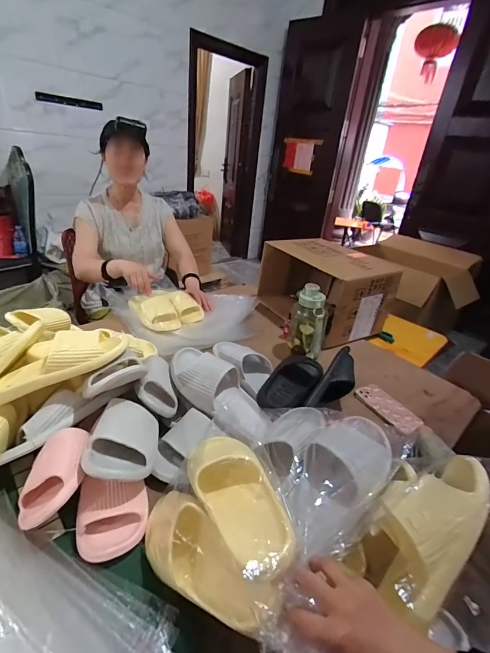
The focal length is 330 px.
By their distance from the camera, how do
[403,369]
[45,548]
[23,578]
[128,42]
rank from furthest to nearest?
1. [128,42]
2. [403,369]
3. [45,548]
4. [23,578]

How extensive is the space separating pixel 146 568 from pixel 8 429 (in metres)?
0.32

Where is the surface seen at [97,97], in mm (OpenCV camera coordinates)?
(-903, -1403, 2006)

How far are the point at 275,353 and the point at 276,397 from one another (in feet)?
0.84

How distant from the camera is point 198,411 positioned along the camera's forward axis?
655mm

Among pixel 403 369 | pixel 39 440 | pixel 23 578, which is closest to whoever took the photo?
pixel 23 578

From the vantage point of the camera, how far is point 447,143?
5.729 feet

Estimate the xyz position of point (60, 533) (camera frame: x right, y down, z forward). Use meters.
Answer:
(-0.276, 0.310, 0.489)

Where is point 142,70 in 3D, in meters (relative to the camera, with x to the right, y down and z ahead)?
(-0.635, -1.587, 2.029)

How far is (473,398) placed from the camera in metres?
0.84

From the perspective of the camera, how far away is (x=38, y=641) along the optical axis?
365 mm

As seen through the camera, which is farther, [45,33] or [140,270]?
[45,33]

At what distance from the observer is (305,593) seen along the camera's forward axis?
34.4cm

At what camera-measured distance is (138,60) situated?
2.00 metres

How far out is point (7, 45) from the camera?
1.69 meters

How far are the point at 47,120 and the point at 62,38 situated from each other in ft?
1.39

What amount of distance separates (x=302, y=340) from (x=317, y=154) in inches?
78.96

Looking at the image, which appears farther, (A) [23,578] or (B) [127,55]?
(B) [127,55]

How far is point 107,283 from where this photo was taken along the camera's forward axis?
110.1cm

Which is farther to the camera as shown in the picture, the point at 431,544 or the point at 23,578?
the point at 23,578

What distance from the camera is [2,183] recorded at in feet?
6.07

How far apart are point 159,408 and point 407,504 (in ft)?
1.46

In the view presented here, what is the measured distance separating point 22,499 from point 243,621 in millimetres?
358
